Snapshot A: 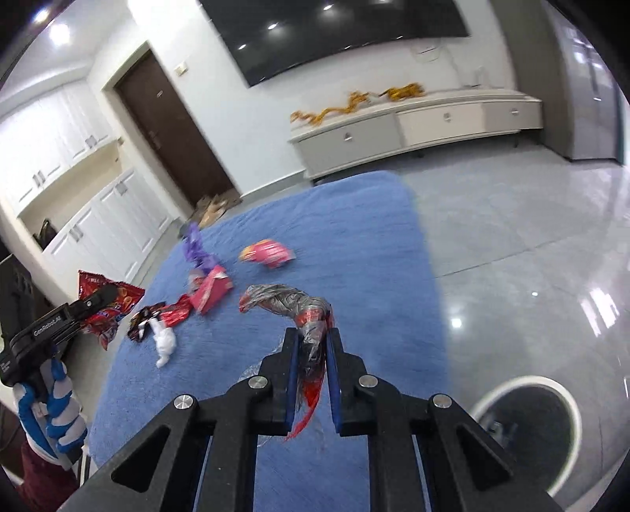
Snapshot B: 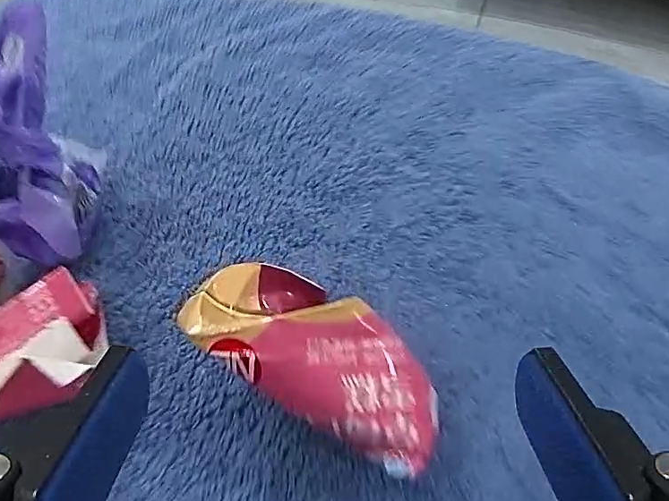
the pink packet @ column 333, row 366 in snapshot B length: 7.0 centimetres
